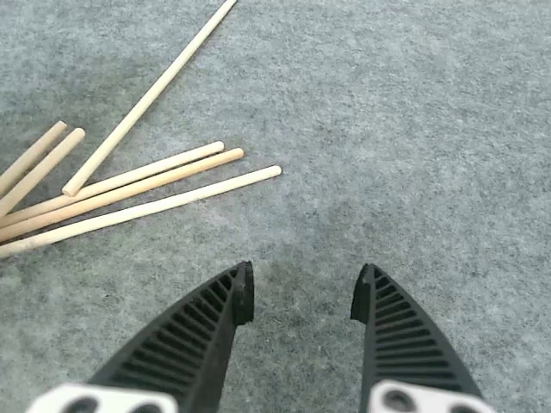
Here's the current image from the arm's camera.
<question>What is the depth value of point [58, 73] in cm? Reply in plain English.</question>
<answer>21 centimetres from the camera.</answer>
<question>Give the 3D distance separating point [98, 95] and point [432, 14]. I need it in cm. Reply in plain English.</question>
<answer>Best guess: 23 centimetres.</answer>
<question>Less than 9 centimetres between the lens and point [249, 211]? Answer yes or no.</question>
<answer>no</answer>
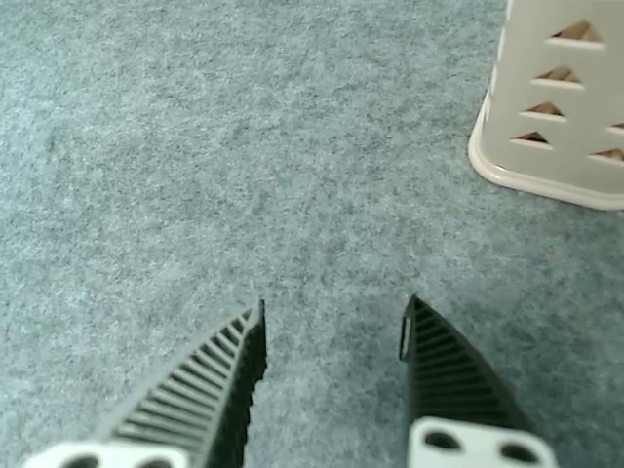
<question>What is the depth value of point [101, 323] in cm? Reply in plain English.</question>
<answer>17 centimetres from the camera.</answer>
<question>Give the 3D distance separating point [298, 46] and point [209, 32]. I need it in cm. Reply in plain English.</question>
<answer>Best guess: 4 centimetres.</answer>
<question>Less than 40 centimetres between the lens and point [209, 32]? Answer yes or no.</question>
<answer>yes</answer>
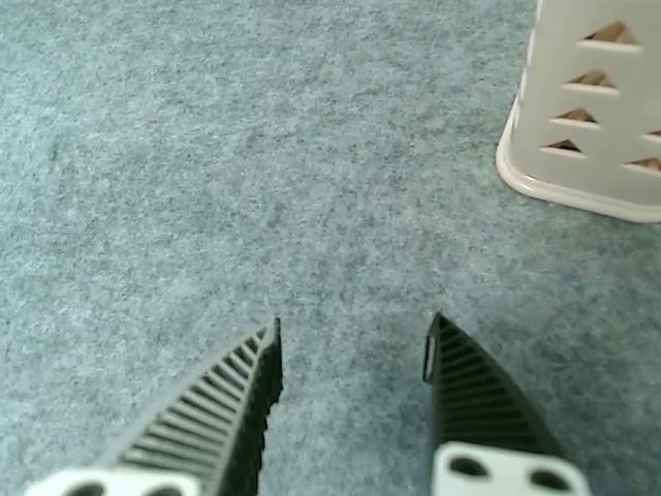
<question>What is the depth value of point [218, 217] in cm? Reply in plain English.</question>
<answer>18 centimetres from the camera.</answer>
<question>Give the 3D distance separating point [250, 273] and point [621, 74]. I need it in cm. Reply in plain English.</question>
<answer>Best guess: 12 centimetres.</answer>
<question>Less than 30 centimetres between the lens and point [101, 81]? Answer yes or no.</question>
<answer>yes</answer>
